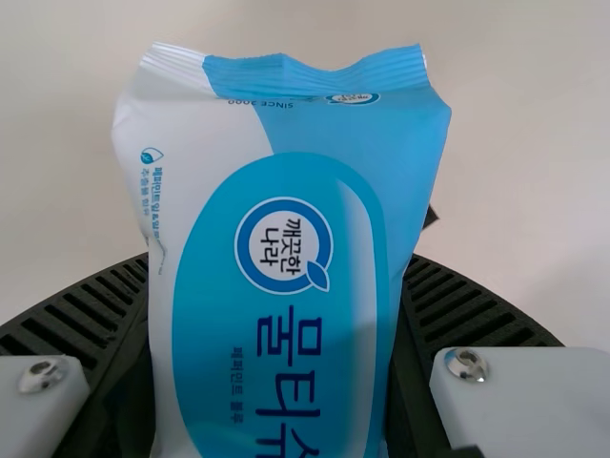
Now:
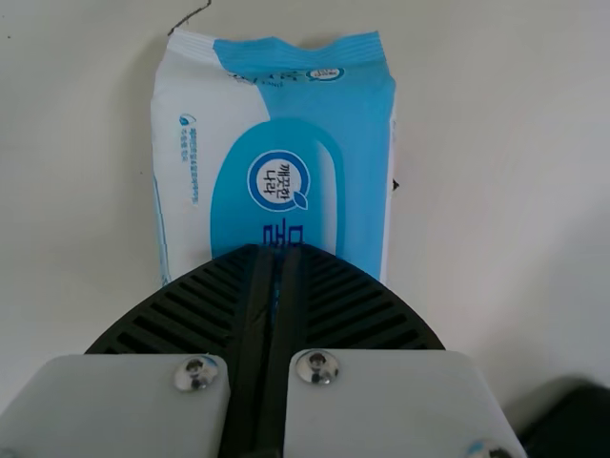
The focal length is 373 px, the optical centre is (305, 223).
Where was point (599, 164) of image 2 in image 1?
[574, 230]
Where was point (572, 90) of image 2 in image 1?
[557, 177]
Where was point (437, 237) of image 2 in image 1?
[459, 260]
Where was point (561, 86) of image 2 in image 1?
[551, 174]
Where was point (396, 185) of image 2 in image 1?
[434, 217]
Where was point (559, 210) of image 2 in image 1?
[545, 257]
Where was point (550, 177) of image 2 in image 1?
[540, 233]
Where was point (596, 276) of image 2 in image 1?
[570, 312]
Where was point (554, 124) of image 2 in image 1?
[545, 197]
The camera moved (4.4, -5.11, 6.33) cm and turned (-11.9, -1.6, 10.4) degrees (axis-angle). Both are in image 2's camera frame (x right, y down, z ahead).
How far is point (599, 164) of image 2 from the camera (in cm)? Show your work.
Match in image 1: (574, 230)
Lens distortion: small
Corrected for the turn = (574, 230) rotated by (11.9, 1.6, -10.4) degrees = (589, 98)
Disparity in y = 98 - 164 = -66 px
Pixels from centre = 98 - 223 = -125 px
Depth = (focal length * move down - pixels from centre * move ahead) / disparity = (373 * (-5.11) - (-125) * 6.33) / (-66) = (-1906.03 - (-791.25)) / (-66) = -1114.78 / (-66) = 16.9 cm
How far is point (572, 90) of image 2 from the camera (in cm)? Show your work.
Match in image 1: (557, 177)
Lens distortion: small
Corrected for the turn = (557, 177) rotated by (11.9, 1.6, -10.4) degrees = (568, 43)
Disparity in y = 43 - 90 = -47 px
Pixels from centre = 43 - 223 = -180 px
Depth = (focal length * move down - pixels from centre * move ahead) / disparity = (373 * (-5.11) - (-180) * 6.33) / (-47) = (-1906.03 - (-1139.4)) / (-47) = -766.63 / (-47) = 16.3 cm
